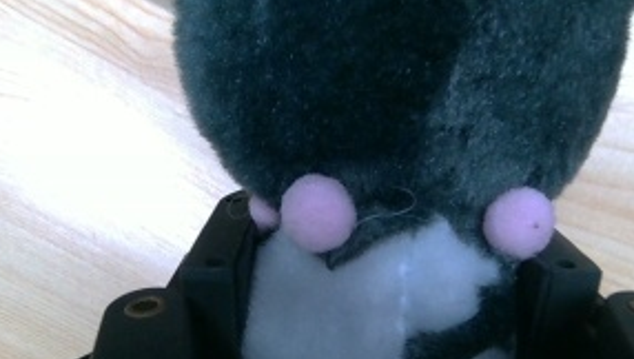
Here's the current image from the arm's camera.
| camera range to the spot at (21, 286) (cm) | 24 |
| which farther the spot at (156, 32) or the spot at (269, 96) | spot at (156, 32) |
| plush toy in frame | Yes. |
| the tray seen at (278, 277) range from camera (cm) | No tray visible. |
